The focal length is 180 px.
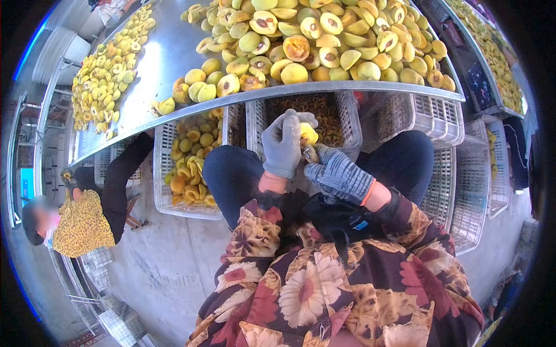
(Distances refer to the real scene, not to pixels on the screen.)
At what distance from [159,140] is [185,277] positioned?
35.11 inches

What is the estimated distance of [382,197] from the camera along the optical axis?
0.770 ft

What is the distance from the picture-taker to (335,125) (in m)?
0.703

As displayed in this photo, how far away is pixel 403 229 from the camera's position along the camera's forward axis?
23.1cm

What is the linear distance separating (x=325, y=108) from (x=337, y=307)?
2.479 ft

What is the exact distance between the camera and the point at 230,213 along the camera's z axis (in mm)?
414

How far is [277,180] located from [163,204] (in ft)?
1.986

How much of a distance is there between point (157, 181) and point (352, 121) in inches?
30.79

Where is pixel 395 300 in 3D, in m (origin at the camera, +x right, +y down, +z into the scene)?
(0.142, 0.145, 0.129)

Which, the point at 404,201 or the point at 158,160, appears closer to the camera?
the point at 404,201

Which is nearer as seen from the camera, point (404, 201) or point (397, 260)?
point (397, 260)

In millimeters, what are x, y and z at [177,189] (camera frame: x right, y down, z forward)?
(-375, 56, 640)

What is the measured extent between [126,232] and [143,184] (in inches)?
21.37

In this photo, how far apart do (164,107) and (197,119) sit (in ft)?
1.179

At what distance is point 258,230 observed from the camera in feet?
1.018

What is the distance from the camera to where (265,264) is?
29.6cm

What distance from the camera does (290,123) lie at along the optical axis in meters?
0.259

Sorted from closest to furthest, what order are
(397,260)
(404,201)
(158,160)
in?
(397,260) → (404,201) → (158,160)

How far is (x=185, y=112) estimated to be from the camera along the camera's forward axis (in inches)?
16.00

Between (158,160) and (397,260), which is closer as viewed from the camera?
(397,260)

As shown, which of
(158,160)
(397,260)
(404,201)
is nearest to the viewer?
(397,260)

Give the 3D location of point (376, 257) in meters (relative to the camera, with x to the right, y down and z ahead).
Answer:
(0.148, 0.116, 0.199)

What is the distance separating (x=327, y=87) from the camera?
336mm
